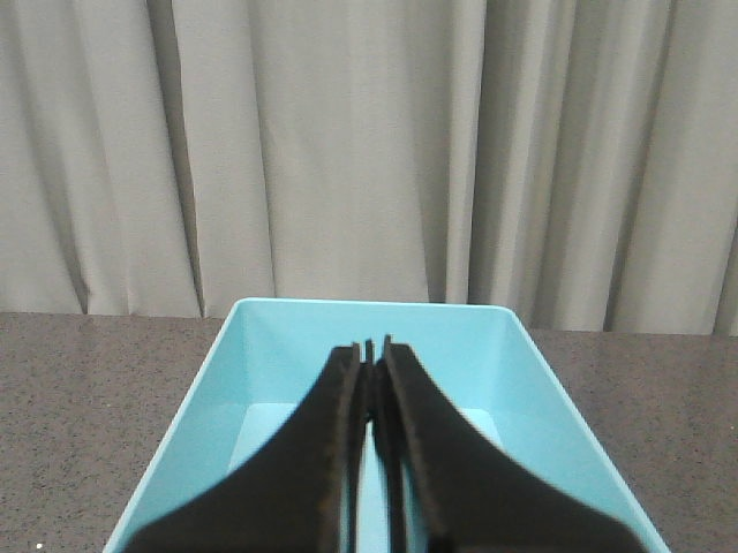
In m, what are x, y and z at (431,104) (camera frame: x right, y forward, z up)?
(0.068, 0.625, 0.162)

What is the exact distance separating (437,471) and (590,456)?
0.279m

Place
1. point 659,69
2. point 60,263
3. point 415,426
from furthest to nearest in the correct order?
point 60,263 → point 659,69 → point 415,426

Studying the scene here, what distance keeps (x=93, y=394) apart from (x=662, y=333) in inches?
25.40

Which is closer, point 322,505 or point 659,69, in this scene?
point 322,505

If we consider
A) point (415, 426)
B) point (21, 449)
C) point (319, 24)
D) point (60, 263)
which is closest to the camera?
point (415, 426)

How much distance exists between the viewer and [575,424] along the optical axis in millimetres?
335

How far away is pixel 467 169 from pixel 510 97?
92 mm

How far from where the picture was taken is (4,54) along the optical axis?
0.584m

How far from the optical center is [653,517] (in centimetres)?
40.6

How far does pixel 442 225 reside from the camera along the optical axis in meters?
0.673

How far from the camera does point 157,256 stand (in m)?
0.652

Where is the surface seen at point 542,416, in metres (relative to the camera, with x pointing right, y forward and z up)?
(0.117, 0.386, -0.113)

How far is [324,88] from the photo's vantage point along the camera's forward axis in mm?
606

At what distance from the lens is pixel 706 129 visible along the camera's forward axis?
2.041 feet

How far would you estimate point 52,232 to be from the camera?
0.656 m

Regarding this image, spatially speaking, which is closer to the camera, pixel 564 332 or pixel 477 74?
pixel 477 74

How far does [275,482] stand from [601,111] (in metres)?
0.650

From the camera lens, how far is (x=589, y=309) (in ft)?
2.288

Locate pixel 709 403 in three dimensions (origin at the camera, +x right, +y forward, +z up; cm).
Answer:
(32.9, 55.2, -14.8)

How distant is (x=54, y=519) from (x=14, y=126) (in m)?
0.422

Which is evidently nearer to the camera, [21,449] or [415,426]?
[415,426]
